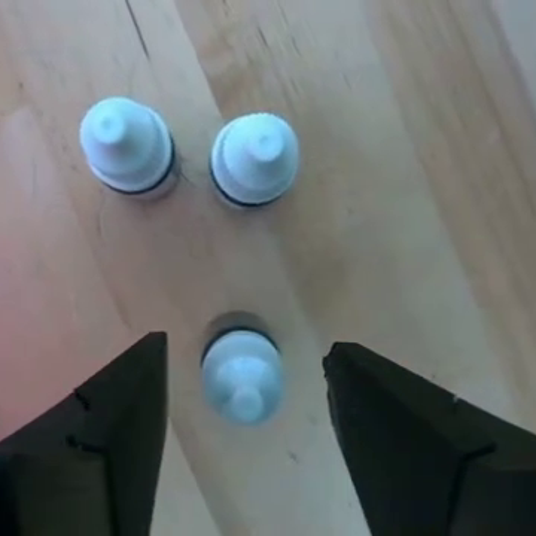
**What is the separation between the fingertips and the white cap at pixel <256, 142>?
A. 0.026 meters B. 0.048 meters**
B

